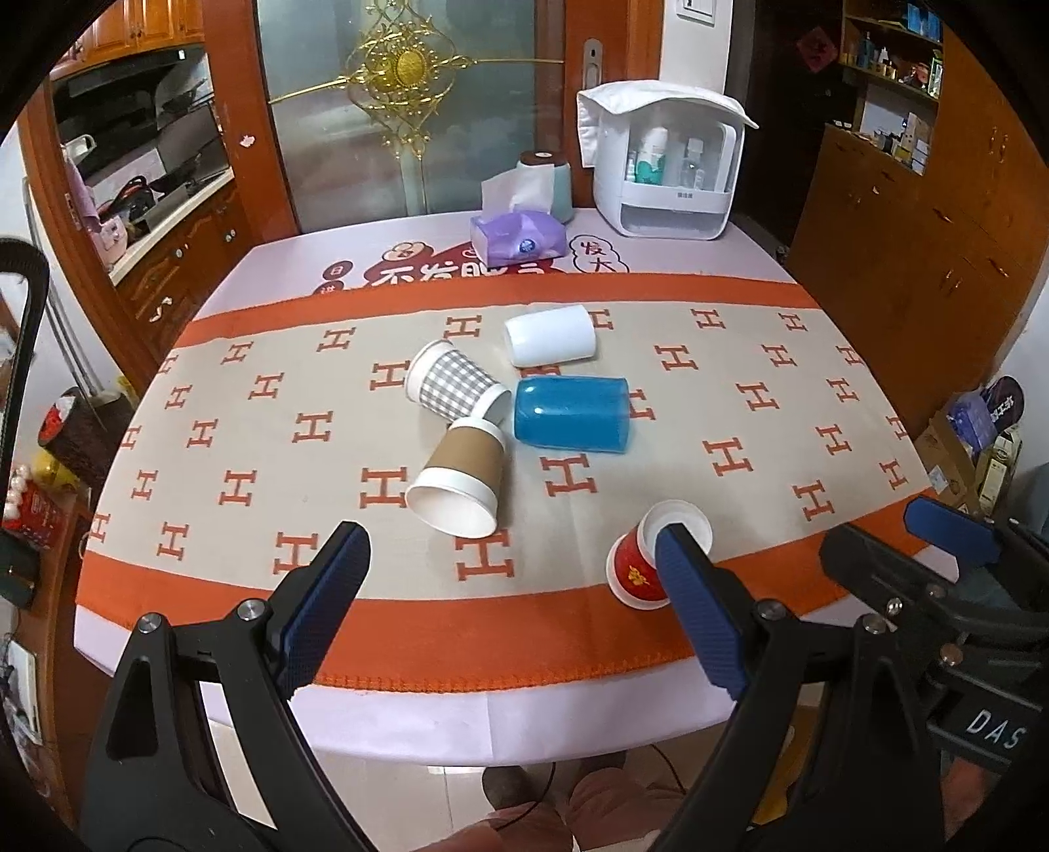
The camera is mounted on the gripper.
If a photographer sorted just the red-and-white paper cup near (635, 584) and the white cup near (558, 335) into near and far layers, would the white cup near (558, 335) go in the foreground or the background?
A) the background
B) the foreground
A) the background
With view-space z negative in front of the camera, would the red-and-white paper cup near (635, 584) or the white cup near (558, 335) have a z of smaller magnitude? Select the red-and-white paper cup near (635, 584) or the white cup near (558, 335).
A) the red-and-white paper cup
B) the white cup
A) the red-and-white paper cup
